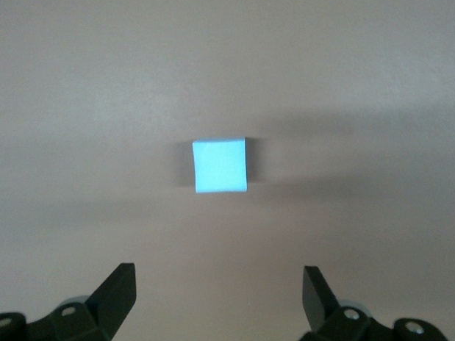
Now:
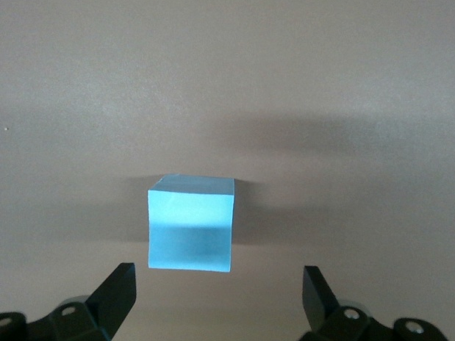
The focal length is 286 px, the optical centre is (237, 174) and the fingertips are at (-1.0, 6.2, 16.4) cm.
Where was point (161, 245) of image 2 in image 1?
[202, 177]
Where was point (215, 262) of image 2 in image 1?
[236, 185]
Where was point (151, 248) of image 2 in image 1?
[197, 179]
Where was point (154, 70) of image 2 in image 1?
[186, 70]
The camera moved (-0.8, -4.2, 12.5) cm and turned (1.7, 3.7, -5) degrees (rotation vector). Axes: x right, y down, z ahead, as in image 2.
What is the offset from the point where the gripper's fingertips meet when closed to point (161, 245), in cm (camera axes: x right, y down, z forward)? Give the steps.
Same point in image 1: (202, 177)
Lens distortion: small
Corrected for the turn = (202, 177) rotated by (-1.7, -3.7, 5) degrees = (183, 182)
Shift in y = 182 - 245 = -63 px
Pixels from centre = 182 - 174 = 8 px
Depth = (focal length * move down - pixels from centre * move ahead) / shift = (286 * (-4.2) - 8 * 12.5) / (-63) = (-1201.2 - 100) / (-63) = -1301.2 / (-63) = 20.7 cm
Right of the camera = (x - centre x) * depth / focal length = (161 - 237) * 20.7 / 286 = -5.5 cm
Down from the camera = (y - centre y) * depth / focal length = (245 - 174) * 20.7 / 286 = 5.1 cm
From the fingertips = (right, down, depth) - fingertips = (-5.5, 5.1, 20.7) - (-1.0, 6.2, 16.4) = (-4.5, -1.1, 4.3) cm
Is that point where the fingertips would close? no
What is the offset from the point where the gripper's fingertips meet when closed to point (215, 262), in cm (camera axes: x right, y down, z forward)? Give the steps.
Same point in image 1: (236, 185)
Lens distortion: small
Corrected for the turn = (236, 185) rotated by (-1.7, -3.7, 5) degrees = (216, 193)
Shift in y = 193 - 262 = -69 px
Pixels from centre = 193 - 174 = 19 px
Depth = (focal length * move down - pixels from centre * move ahead) / shift = (286 * (-4.2) - 19 * 12.5) / (-69) = (-1201.2 - 237.5) / (-69) = -1438.7 / (-69) = 20.9 cm
Right of the camera = (x - centre x) * depth / focal length = (215 - 237) * 20.9 / 286 = -1.6 cm
Down from the camera = (y - centre y) * depth / focal length = (262 - 174) * 20.9 / 286 = 6.4 cm
From the fingertips = (right, down, depth) - fingertips = (-1.6, 6.4, 20.9) - (-1.0, 6.2, 16.4) = (-0.6, 0.2, 4.5) cm
Is that point where the fingertips would close? no
